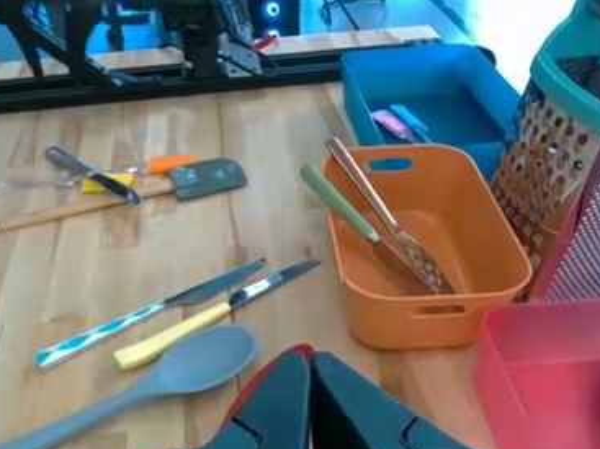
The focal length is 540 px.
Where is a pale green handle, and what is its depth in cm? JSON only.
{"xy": [313, 177], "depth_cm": 50.7}
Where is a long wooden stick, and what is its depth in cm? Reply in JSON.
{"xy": [77, 208], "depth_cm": 60.3}
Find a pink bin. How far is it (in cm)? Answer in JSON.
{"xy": [553, 343], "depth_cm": 42.2}
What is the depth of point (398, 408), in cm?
8.0
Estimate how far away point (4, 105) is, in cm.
76.8
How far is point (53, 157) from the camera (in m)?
0.673
